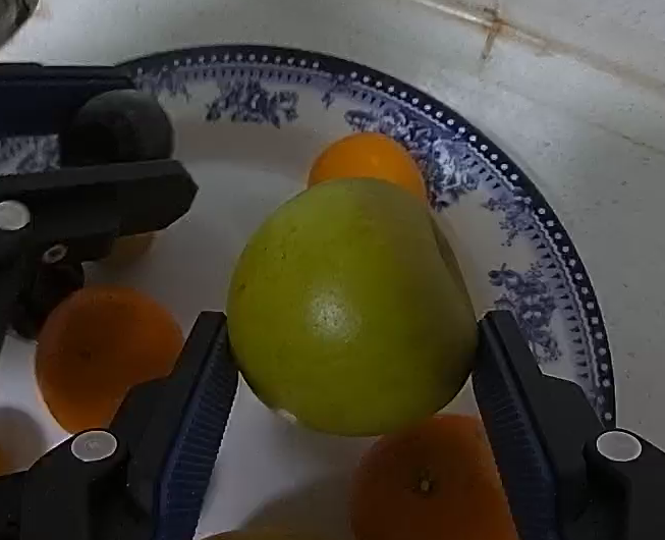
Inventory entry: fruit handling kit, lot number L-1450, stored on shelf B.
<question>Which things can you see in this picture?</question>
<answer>I can see a green fruit, several orange fruits, a white plate with a blue floral rim, a pale surface and black gripper parts.</answer>
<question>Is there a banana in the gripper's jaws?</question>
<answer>No, there is no banana in the gripper's jaws.</answer>
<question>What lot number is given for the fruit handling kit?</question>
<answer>L-1450</answer>
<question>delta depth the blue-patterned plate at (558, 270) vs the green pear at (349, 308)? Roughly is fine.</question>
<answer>0.06 m</answer>
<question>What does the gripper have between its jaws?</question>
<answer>It is holding a round, yellow-green fruit.</answer>
